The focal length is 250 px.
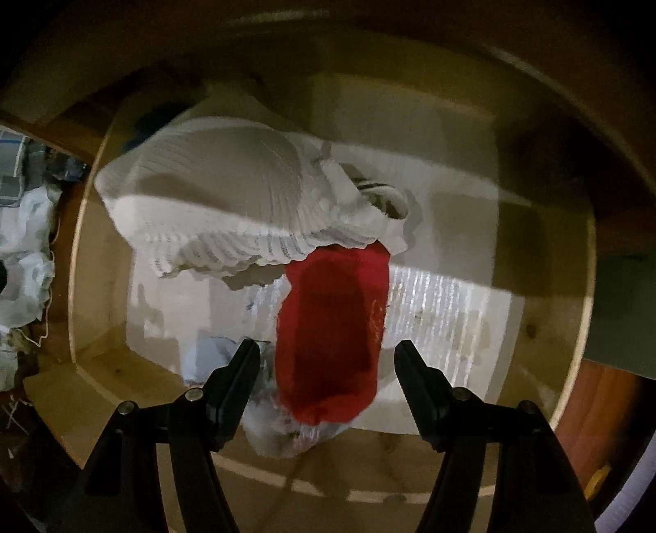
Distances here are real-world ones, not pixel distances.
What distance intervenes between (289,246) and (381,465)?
0.146 metres

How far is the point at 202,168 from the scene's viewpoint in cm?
10.2

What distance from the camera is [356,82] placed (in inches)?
6.23

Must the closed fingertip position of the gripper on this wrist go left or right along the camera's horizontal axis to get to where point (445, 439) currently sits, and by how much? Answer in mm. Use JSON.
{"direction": "right", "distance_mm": 35}

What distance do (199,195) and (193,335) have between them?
0.378ft

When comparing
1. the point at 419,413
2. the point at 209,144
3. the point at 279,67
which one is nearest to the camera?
the point at 419,413

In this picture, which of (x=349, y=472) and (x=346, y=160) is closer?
(x=349, y=472)

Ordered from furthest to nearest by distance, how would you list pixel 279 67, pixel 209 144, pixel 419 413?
pixel 279 67
pixel 209 144
pixel 419 413

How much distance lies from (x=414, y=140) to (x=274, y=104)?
0.114 meters

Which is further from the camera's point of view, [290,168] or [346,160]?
[346,160]

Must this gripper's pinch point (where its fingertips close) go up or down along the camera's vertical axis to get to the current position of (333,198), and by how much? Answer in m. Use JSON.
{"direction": "up", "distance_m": 0.079}

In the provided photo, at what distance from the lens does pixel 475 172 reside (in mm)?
153

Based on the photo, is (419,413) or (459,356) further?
(459,356)

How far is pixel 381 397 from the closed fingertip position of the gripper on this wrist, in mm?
66

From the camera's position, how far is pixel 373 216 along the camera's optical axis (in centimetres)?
12.4

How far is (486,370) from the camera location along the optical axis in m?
0.152

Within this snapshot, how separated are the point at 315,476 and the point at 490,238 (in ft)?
0.635

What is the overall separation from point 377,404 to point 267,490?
9.5 centimetres

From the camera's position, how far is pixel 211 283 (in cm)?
17.0

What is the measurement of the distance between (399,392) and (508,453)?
11.4 cm

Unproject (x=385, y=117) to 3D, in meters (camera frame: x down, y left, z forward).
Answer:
(-0.122, -0.044, 0.159)

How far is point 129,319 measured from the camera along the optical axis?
0.584ft

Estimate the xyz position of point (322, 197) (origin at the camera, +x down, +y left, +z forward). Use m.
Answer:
(-0.042, 0.003, 0.125)

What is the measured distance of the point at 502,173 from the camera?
5.94 inches

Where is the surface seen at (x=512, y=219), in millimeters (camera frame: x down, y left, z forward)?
(-45, -140, 150)

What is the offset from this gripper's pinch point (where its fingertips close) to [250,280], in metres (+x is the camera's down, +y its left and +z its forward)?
(-0.036, 0.053, 0.038)

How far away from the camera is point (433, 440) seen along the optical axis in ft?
0.208
